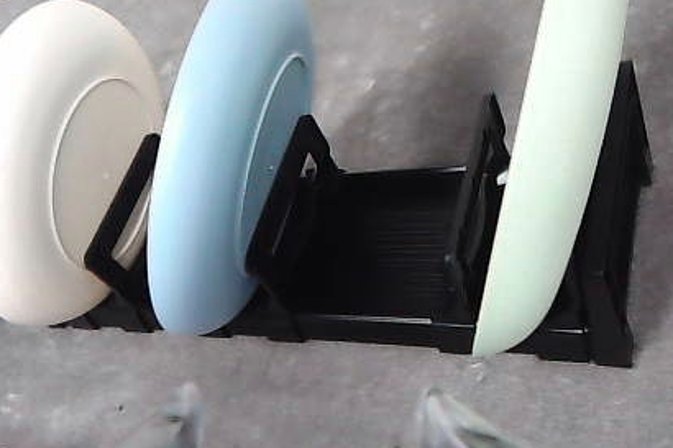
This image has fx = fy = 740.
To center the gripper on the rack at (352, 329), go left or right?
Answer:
right
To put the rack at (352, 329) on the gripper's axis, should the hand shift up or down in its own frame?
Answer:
down
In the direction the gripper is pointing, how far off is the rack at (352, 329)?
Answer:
approximately 25.1 cm
